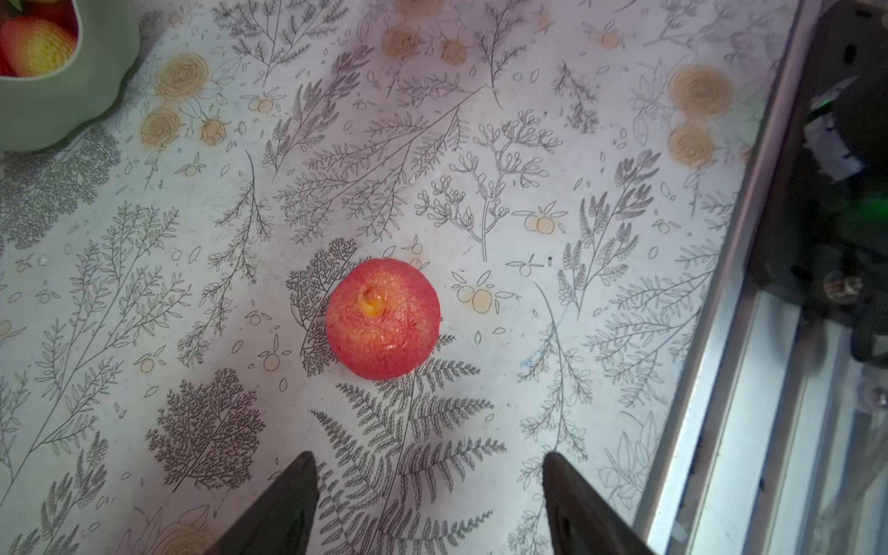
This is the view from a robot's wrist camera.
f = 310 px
For the tool tip to get to the pale green fruit bowl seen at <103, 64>, move it 20 cm to the left, 12 cm up and 17 cm forward.
In the camera picture, the jaws need to travel toward the red-yellow apple-like fruit seen at <384, 309> by going up.
To line up with the red-yellow apple-like fruit seen at <384, 309>, the gripper must shift left.
The red-yellow apple-like fruit seen at <384, 309> sits 13 cm from the camera.
